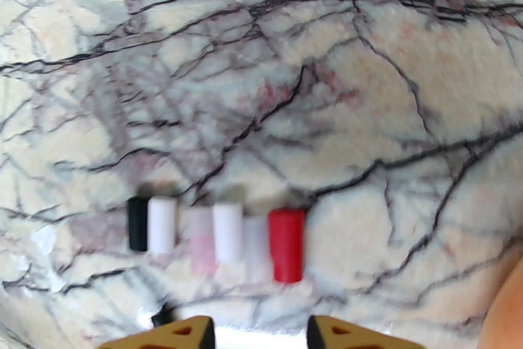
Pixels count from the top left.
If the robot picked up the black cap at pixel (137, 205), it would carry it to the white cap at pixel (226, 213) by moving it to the right in the frame.
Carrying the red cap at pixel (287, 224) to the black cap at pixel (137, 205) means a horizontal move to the left in the frame.
